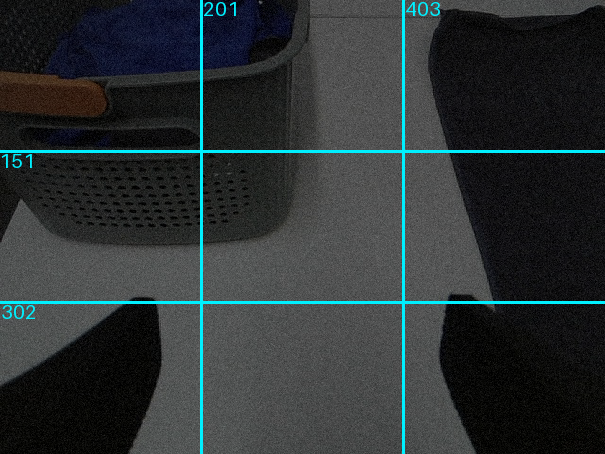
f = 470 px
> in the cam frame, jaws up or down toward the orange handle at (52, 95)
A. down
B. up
B. up
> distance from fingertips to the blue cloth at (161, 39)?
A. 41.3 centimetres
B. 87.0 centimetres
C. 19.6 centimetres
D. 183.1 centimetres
A. 41.3 centimetres
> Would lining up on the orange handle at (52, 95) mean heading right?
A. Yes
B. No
B. No
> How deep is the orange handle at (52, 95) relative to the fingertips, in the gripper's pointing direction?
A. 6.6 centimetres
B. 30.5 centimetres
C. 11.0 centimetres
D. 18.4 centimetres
D. 18.4 centimetres
